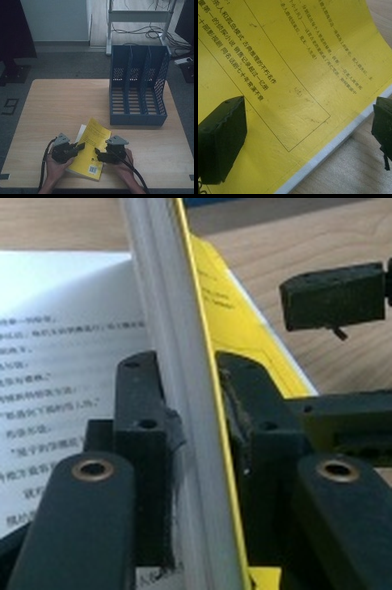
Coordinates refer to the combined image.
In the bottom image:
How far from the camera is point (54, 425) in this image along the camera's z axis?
159mm

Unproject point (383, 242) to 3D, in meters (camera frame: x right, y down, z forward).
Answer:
(0.124, -0.101, 0.346)

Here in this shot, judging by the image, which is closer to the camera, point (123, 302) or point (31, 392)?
point (31, 392)

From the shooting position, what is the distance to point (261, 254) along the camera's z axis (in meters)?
0.281

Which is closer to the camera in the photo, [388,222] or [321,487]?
[321,487]

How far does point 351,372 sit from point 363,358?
16 millimetres

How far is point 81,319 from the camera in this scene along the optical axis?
0.191m

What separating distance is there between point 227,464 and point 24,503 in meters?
0.083

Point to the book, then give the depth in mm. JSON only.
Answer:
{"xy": [190, 413], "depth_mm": 90}

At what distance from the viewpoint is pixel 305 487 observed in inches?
2.83

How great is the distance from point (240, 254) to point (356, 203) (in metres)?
0.145

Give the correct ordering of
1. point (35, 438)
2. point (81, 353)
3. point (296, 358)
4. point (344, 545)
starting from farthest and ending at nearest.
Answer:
point (296, 358), point (81, 353), point (35, 438), point (344, 545)

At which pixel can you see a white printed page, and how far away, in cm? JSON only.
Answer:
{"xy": [1, 392], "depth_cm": 15.9}

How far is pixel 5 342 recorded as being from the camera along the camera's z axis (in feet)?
0.563

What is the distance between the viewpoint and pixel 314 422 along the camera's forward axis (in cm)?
14.7

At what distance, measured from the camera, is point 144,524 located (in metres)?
0.085

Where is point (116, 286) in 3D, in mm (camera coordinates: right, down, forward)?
(-34, -45, 210)

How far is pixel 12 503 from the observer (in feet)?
0.460

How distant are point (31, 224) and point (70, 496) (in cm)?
19.2
